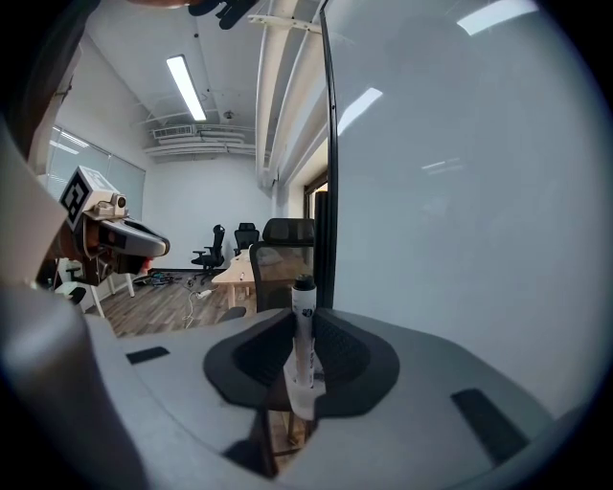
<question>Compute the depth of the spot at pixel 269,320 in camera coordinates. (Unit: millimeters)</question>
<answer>87 mm.</answer>
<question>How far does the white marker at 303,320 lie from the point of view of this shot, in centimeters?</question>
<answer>10.4 cm.</answer>
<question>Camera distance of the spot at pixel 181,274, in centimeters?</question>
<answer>251.5 cm.</answer>
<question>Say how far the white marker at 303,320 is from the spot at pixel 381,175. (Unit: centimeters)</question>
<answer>12.7 cm.</answer>
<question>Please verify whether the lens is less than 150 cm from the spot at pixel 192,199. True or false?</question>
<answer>False.</answer>
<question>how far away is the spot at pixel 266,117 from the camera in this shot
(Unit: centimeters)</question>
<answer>93.8 cm.</answer>
